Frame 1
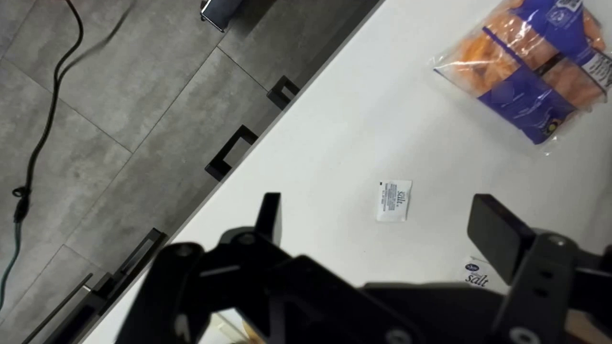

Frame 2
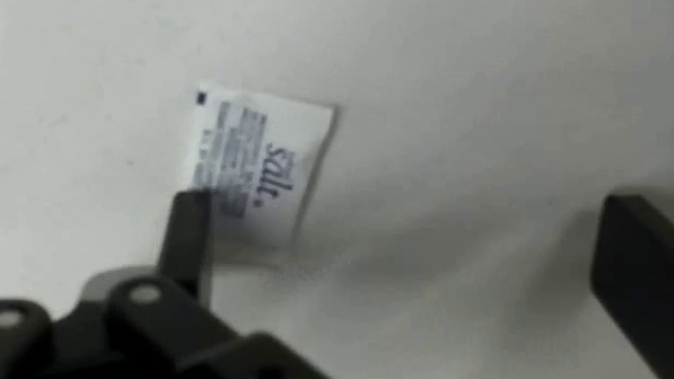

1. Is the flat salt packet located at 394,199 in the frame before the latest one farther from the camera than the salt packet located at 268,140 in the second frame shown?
yes
